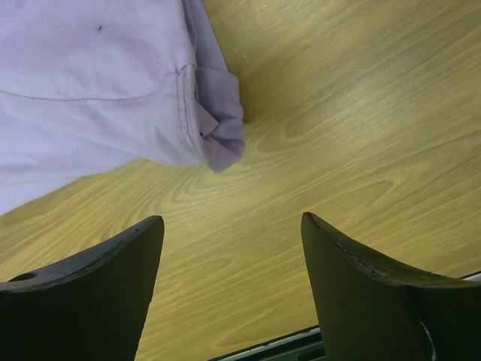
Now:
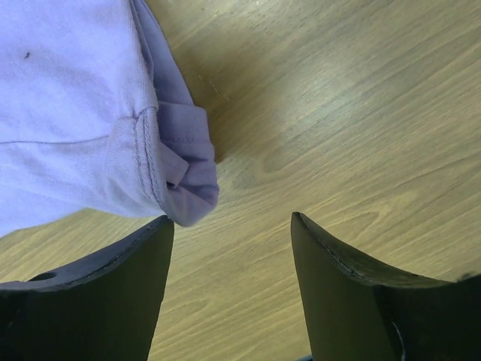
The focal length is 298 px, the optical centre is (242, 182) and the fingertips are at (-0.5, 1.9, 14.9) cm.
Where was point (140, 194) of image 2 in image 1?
[178, 137]
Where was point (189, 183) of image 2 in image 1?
[219, 136]
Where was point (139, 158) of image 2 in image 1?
[179, 105]
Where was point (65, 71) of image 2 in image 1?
[126, 40]
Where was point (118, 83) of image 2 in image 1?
[166, 47]
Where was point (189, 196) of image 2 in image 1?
[219, 146]
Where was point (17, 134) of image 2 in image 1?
[87, 93]
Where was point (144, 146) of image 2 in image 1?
[183, 95]
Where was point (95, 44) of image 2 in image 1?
[151, 17]
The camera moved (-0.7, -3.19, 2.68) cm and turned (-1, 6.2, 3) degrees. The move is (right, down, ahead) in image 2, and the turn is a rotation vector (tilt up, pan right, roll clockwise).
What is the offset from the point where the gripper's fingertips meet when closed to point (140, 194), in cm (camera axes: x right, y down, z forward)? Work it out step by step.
In image 1: (178, 137)
Lens distortion: small
With the camera's turn undone = (178, 137) rotated by (1, -6.2, -3) degrees = (141, 135)
Shift in y = 135 − 194 = -59 px
Pixels from centre = 135 − 182 = -47 px
Depth = (focal length × move down − pixels from centre × move ahead) / shift = (298 × (-3.19) − (-47) × 2.68) / (-59) = (-950.62 − (-125.96)) / (-59) = -824.66 / (-59) = 14.0 cm
Right of the camera = (x − centre x) × depth / focal length = (140 − 242) × 14.0 / 298 = -4.8 cm
Down from the camera = (y − centre y) × depth / focal length = (194 − 182) × 14.0 / 298 = 0.6 cm
Offset = (right, down, depth) − fingertips = (-4.8, 0.6, 14.0) − (-0.5, 1.9, 14.9) = (-4.3, -1.3, -0.9) cm
Between the fingers? maybe
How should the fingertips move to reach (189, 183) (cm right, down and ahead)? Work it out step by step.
In image 1: (219, 136)
Lens distortion: small
With the camera's turn undone = (219, 136) rotated by (1, -6.2, -3) degrees = (183, 132)
Shift in y = 132 − 183 = -51 px
Pixels from centre = 132 − 182 = -50 px
Depth = (focal length × move down − pixels from centre × move ahead) / shift = (298 × (-3.19) − (-50) × 2.68) / (-51) = (-950.62 − (-134)) / (-51) = -816.62 / (-51) = 16.0 cm
Right of the camera = (x − centre x) × depth / focal length = (189 − 242) × 16.0 / 298 = -2.8 cm
Down from the camera = (y − centre y) × depth / focal length = (183 − 182) × 16.0 / 298 = 0.1 cm
Offset = (right, down, depth) − fingertips = (-2.8, 0.1, 16.0) − (-0.5, 1.9, 14.9) = (-2.3, -1.8, 1.1) cm
Between the fingers? no
